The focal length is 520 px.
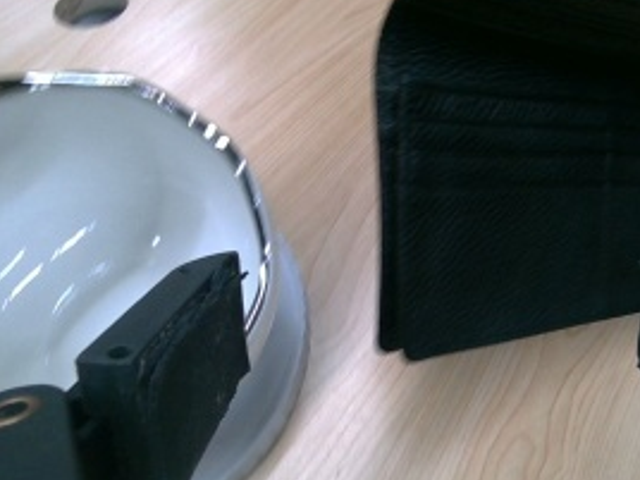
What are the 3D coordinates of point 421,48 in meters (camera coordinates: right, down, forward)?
(0.030, -0.057, 0.152)

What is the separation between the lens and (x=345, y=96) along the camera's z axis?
323mm

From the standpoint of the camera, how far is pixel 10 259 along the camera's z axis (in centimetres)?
21.0

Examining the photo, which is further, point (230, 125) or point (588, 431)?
point (230, 125)

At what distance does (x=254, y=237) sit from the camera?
18.0cm

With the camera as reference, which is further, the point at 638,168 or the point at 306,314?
the point at 306,314

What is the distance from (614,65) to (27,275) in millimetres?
239

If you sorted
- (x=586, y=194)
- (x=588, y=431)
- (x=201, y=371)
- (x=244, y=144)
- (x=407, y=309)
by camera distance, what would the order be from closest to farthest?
(x=201, y=371) < (x=407, y=309) < (x=586, y=194) < (x=588, y=431) < (x=244, y=144)

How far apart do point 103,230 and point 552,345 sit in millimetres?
204

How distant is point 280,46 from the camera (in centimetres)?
35.2

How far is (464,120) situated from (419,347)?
0.074 meters

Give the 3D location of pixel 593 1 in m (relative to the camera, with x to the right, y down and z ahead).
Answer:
(0.082, -0.072, 0.147)

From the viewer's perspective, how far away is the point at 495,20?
0.152 m

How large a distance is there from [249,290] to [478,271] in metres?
0.077

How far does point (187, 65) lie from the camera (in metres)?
0.346

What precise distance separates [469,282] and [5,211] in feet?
0.536

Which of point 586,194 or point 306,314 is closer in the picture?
point 586,194

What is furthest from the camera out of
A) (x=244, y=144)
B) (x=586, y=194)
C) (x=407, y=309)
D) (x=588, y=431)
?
(x=244, y=144)

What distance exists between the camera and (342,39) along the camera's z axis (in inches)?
13.85

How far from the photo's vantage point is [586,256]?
187mm

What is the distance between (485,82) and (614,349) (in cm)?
14.3

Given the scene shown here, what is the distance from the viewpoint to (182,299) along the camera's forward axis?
0.082 metres

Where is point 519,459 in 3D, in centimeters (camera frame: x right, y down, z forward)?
(8.2, 9.0, 20.1)
